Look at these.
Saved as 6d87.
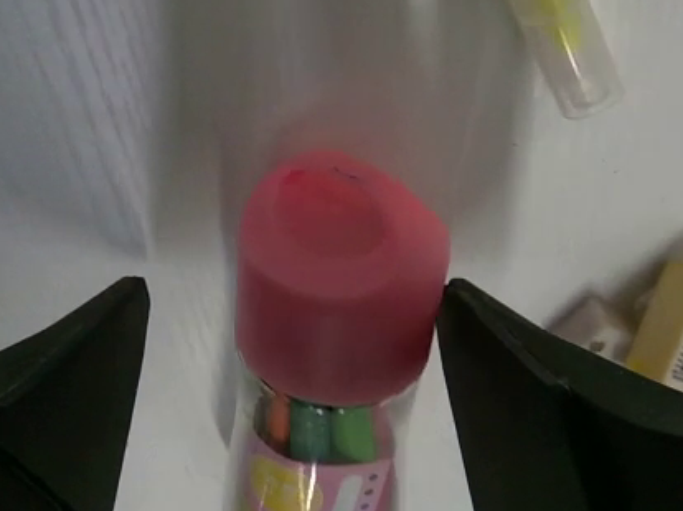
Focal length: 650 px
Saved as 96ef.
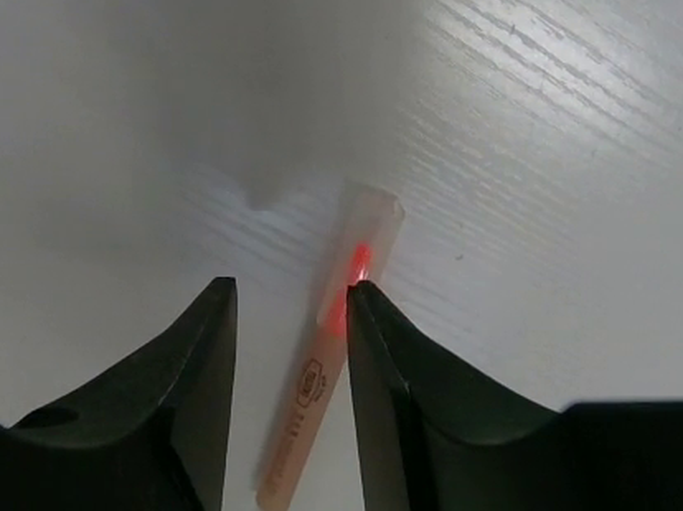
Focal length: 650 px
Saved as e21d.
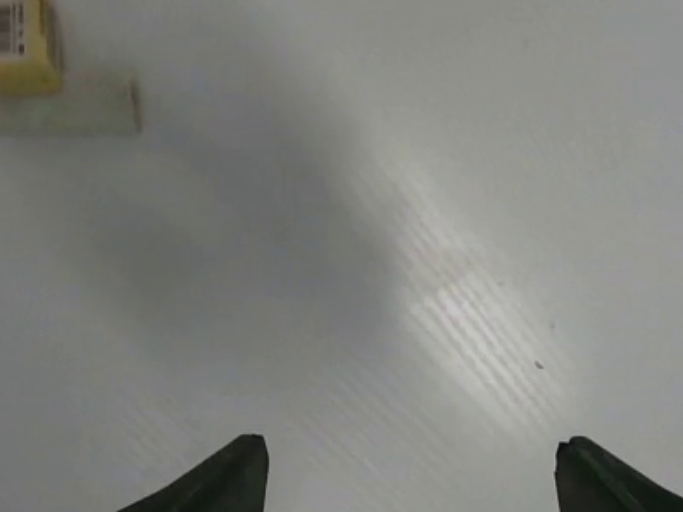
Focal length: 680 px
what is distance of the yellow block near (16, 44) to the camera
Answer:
About 23 cm.
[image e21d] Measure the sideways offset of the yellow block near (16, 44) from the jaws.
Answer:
For the yellow block near (16, 44): 13 cm left.
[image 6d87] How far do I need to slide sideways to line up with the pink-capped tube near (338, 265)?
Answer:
1 cm right to line up with the pink-capped tube near (338, 265).
